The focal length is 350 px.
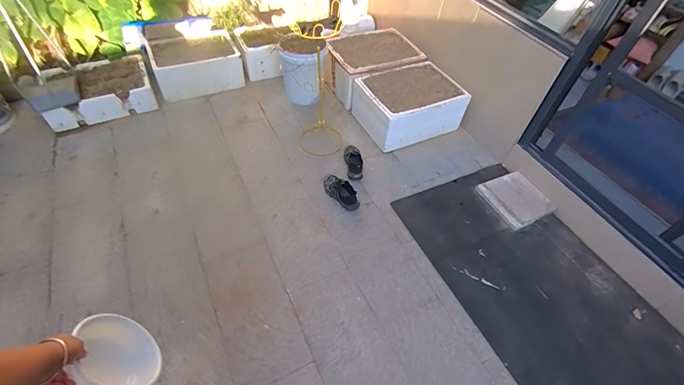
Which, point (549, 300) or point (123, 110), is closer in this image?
point (549, 300)

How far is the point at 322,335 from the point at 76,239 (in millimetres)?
1212

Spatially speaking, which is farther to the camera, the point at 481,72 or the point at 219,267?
the point at 481,72

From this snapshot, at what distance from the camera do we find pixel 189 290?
55.34 inches

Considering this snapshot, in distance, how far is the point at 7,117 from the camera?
1.95m

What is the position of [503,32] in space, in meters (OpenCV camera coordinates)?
(0.936, -0.924, 1.999)

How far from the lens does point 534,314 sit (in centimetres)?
151.8

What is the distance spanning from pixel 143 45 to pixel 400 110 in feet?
5.88

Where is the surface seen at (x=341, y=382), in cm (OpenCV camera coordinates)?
(-0.3, 72.3, 131.8)

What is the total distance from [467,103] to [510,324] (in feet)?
4.38

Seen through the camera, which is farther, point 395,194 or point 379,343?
point 395,194

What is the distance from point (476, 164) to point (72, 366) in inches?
79.23

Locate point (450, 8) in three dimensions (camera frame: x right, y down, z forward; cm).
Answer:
(68.0, -115.4, 217.4)

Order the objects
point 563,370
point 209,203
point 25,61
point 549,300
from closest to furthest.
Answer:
point 563,370 → point 549,300 → point 209,203 → point 25,61

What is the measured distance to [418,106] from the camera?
200.6 cm

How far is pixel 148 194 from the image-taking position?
71.19 inches

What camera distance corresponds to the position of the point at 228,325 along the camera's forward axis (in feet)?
4.61

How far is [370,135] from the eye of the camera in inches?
88.00

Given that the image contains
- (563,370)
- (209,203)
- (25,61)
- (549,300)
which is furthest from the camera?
(25,61)

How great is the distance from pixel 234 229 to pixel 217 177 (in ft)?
1.26

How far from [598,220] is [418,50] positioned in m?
1.52

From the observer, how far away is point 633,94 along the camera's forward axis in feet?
7.29

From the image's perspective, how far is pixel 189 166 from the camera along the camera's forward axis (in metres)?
1.96
